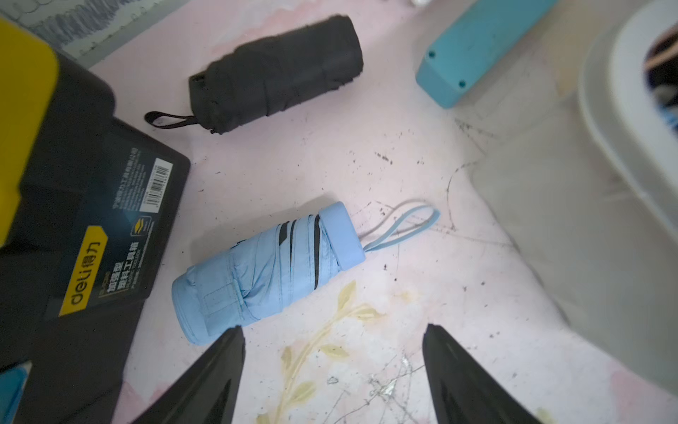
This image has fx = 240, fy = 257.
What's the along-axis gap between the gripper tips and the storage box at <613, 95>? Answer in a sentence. To be level with the storage box at <613, 95>, the gripper must still advance 2.5 cm.
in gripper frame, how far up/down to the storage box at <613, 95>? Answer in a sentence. The gripper's vertical error to the storage box at <613, 95>, expressed in its own frame, is 8.3 cm up.
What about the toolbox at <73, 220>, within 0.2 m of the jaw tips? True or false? true
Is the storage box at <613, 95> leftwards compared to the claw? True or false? false
